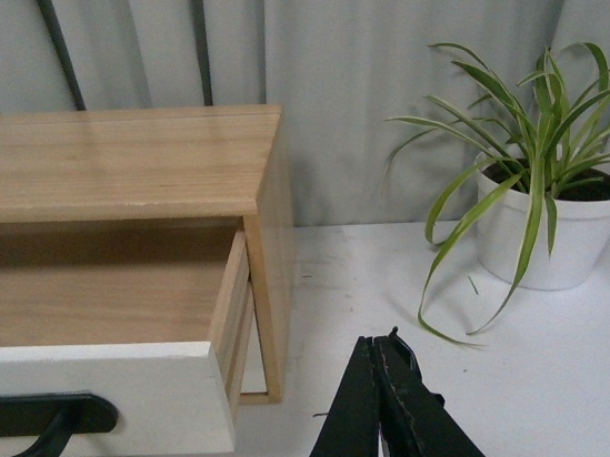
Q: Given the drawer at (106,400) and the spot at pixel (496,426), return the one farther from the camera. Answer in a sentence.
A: Comparing the spot at pixel (496,426) and the drawer at (106,400), the more distant object is the spot at pixel (496,426).
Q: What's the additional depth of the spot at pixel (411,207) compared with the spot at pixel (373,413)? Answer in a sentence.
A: With the spot at pixel (373,413) set to zero depth, the spot at pixel (411,207) sits at 60.3 cm.
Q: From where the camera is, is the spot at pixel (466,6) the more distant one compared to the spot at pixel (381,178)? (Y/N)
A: N
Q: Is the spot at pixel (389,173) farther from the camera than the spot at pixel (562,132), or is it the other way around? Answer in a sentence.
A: Checking the spot at pixel (389,173) against the spot at pixel (562,132), the farther from the camera turns out to be the spot at pixel (389,173).
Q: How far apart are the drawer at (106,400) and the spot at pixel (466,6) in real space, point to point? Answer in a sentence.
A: The Euclidean distance from the drawer at (106,400) to the spot at pixel (466,6) measures 54.2 cm.
